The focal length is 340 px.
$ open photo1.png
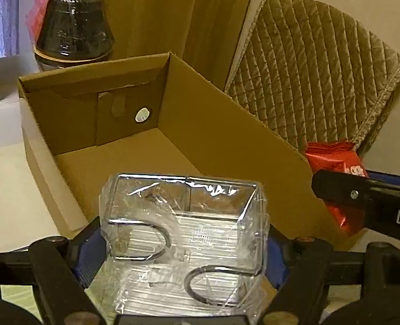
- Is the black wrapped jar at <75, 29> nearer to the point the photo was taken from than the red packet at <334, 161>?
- No
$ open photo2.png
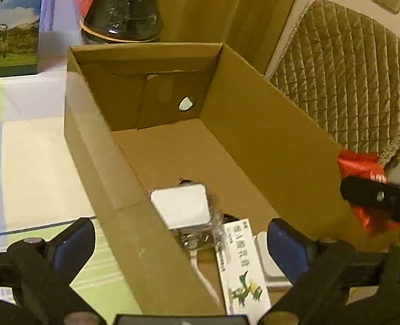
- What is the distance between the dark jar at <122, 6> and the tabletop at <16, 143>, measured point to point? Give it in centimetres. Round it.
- 24 centimetres
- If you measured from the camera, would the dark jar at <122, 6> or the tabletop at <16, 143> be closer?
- The tabletop
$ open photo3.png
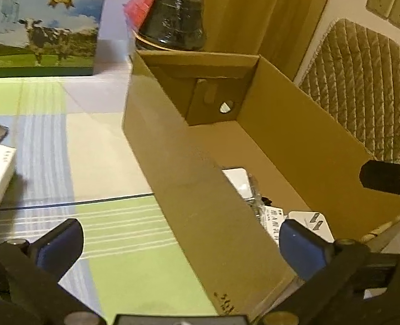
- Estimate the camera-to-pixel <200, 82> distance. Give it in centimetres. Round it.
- 49 centimetres
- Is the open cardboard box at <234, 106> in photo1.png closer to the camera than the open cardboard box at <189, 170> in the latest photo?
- No
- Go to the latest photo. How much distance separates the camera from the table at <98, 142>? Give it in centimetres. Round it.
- 46 centimetres
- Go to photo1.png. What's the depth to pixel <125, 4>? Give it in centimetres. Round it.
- 69 centimetres
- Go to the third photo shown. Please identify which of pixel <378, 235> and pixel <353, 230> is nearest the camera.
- Pixel <378, 235>
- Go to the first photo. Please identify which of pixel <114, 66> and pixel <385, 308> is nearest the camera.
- Pixel <385, 308>
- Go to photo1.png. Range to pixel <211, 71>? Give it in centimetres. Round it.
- 101 centimetres
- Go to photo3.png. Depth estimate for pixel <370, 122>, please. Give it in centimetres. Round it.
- 78 centimetres
